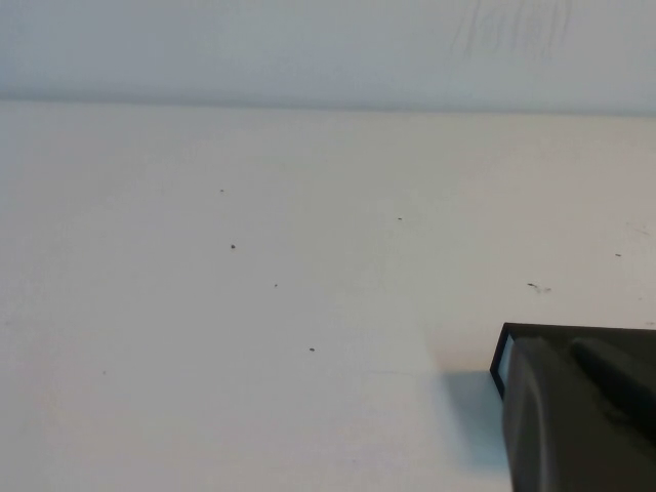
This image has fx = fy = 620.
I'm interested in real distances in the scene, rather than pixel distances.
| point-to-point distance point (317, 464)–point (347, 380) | 2.2 inches |
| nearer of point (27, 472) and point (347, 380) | Point (27, 472) |
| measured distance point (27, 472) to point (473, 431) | 8.1 inches |
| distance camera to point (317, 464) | 11.2 inches |
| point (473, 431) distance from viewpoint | 11.9 inches |
